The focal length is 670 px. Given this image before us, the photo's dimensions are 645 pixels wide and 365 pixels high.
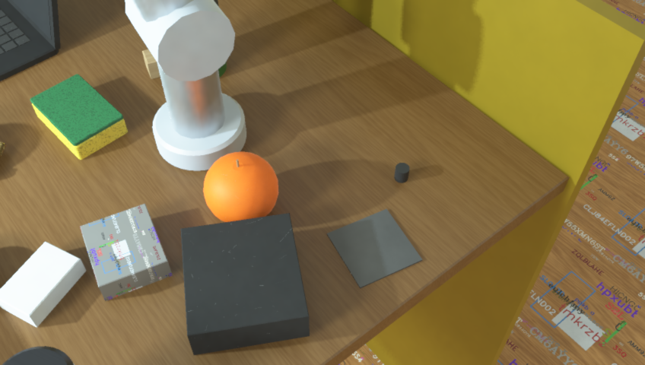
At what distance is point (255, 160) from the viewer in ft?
2.38

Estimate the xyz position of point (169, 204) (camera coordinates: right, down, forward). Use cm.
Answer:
(-17.7, 2.5, 77.7)

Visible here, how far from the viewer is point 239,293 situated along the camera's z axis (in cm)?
65.5

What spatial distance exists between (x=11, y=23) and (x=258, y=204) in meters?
0.52

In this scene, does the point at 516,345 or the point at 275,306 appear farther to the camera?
the point at 516,345

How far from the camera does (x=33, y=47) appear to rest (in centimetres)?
93.2

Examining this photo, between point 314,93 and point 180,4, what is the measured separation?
0.920 feet

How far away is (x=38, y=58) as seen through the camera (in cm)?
92.3

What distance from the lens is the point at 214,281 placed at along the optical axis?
26.10 inches

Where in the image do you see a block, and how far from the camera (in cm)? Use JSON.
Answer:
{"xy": [41, 284], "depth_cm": 68.1}

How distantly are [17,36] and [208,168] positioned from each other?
1.230ft

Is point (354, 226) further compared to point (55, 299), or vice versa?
point (354, 226)

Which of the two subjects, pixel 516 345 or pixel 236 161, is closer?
pixel 236 161

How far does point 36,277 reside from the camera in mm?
686

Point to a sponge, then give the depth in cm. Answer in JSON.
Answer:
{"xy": [79, 115], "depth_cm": 82.3}

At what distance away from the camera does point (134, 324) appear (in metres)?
0.68

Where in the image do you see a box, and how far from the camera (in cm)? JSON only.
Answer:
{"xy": [125, 252], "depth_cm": 70.1}

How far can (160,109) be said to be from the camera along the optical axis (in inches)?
32.50

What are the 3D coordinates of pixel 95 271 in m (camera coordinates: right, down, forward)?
(-0.231, 0.091, 0.685)

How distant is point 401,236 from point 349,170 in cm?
11.2
